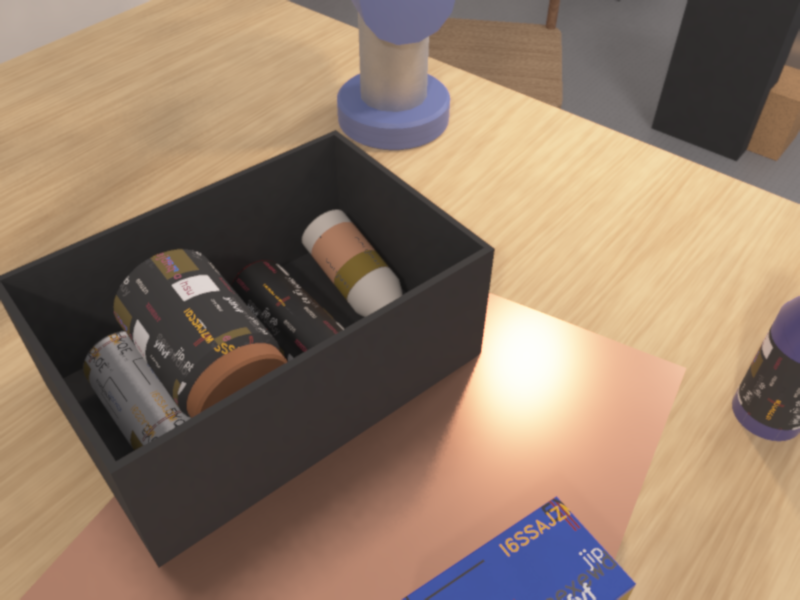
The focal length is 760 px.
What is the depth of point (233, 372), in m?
0.486
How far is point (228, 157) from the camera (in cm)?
83.9
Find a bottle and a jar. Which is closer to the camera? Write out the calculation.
Bottle: at (351, 263), depth ≈ 63.6 cm
Jar: at (193, 330), depth ≈ 49.9 cm
Comparison: 49.9 < 63.6
Closer to the camera: jar
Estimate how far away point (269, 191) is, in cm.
64.8
